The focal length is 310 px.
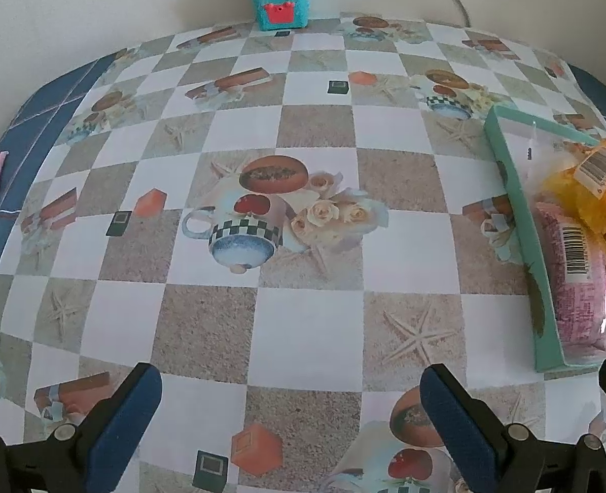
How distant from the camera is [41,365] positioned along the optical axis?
0.172 metres

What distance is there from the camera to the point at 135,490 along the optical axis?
13.1cm

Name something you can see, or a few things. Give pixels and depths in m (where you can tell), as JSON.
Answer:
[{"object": "tray", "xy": [500, 157], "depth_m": 0.222}, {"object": "pink packet", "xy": [574, 274]}, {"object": "teal box", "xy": [277, 4]}]

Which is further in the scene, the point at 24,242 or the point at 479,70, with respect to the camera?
the point at 479,70

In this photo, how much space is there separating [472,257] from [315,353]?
0.413 ft

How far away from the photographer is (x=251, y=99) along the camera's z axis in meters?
0.288

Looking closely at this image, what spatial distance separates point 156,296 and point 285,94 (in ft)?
0.731

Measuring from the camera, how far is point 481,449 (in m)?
0.058

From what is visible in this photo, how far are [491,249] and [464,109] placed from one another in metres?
0.162

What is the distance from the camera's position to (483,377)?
157 millimetres

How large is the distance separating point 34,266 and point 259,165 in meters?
0.238

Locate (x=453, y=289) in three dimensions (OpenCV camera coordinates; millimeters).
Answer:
(98, 26, 185)

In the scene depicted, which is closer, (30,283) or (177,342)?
(177,342)

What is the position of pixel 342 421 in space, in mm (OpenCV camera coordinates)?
(23, 96, 153)

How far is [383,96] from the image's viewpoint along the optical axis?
0.278m

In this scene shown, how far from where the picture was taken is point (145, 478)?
13.6 centimetres

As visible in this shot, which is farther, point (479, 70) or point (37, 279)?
point (479, 70)

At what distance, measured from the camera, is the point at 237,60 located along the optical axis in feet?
1.098
